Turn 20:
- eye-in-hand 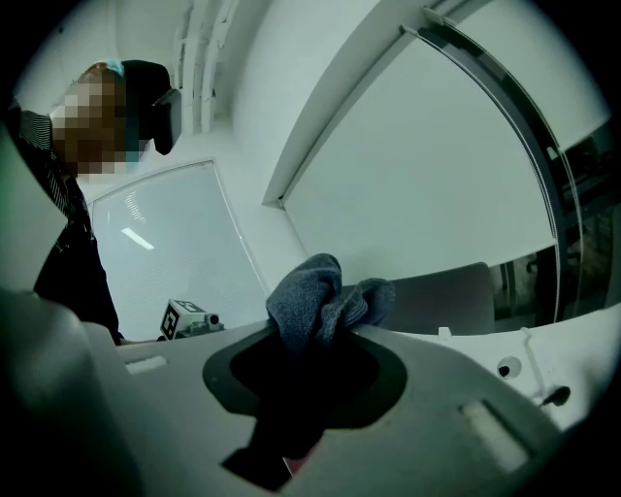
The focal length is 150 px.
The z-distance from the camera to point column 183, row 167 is 911mm.
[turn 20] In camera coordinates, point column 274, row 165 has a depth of 776mm.
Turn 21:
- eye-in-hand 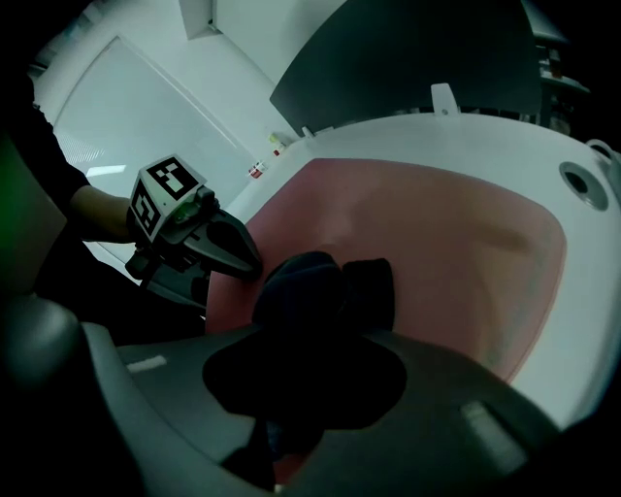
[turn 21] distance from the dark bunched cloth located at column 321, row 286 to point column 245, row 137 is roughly 924mm
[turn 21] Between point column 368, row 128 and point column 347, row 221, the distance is 287mm.
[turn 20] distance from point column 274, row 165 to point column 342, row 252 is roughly 635mm
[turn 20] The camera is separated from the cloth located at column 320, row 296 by 97mm.
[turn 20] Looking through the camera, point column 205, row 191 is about 949mm away.
